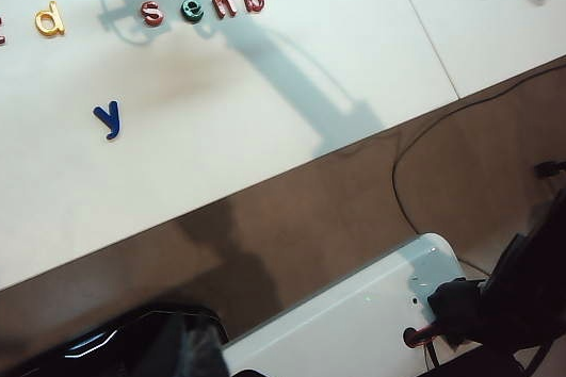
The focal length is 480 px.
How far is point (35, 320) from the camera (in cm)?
103.3
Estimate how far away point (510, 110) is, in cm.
180.4
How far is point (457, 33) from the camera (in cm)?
67.1
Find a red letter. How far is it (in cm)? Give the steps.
Pixel: (149, 10)
Endpoints: (146, 1), (158, 25)
Size in the image = √((158 - 146)² + (25 - 1)²) = 27 px
True size ≈ 2.9 cm
Depth = focal length × true size / size in the image = 480 × 2.9 / 27 = 51.6 cm
